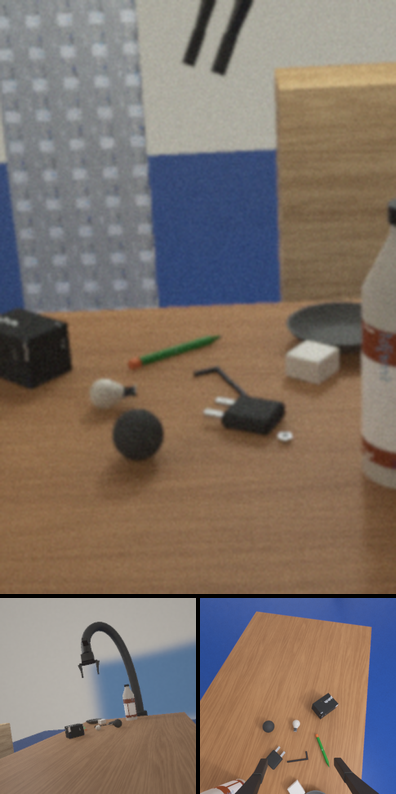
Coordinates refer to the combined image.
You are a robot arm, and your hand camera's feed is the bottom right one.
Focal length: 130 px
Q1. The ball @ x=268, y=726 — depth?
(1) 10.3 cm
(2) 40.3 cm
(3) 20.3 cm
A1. (2)

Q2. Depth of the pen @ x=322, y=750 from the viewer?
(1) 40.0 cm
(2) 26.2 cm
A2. (1)

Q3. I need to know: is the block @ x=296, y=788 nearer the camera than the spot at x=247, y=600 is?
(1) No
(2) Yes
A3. (2)

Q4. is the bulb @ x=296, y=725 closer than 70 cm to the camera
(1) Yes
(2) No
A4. (1)

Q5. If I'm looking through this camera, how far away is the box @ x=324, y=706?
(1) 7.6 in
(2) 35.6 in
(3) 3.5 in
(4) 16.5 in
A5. (4)

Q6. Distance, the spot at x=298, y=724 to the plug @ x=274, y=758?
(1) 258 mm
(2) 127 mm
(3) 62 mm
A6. (2)

